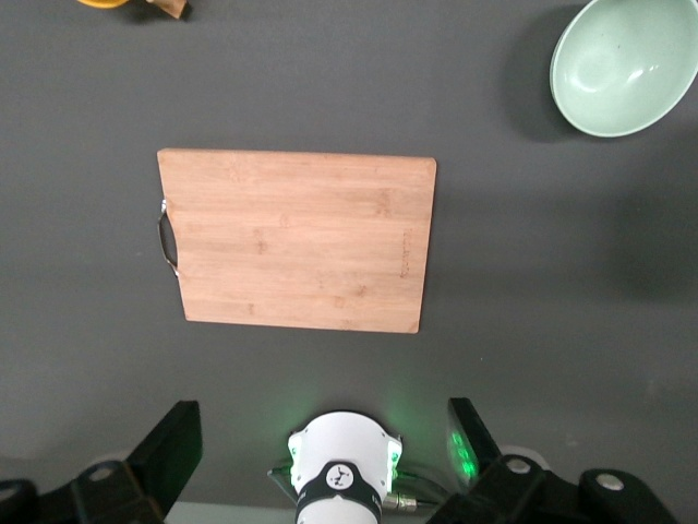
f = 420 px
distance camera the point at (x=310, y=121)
0.487 m

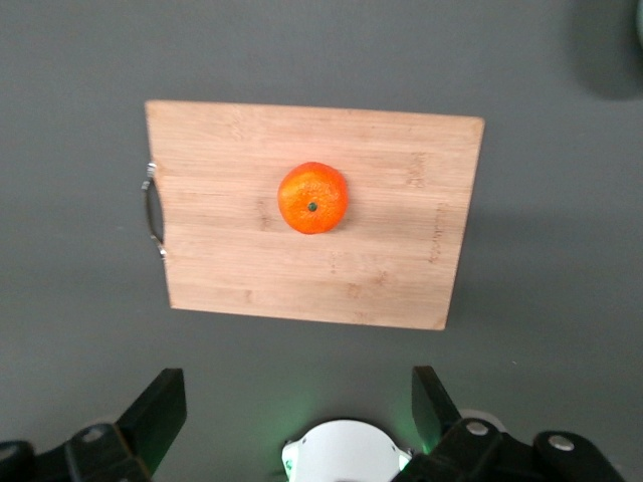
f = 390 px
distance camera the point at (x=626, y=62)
0.353 m

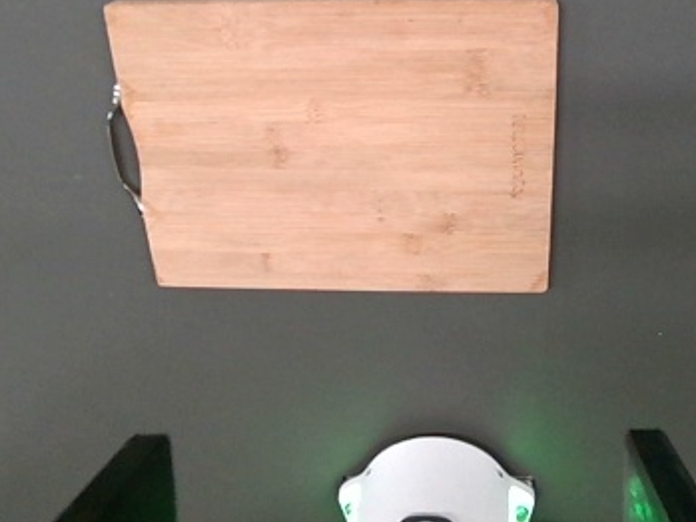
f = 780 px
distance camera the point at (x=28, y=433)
0.808 m

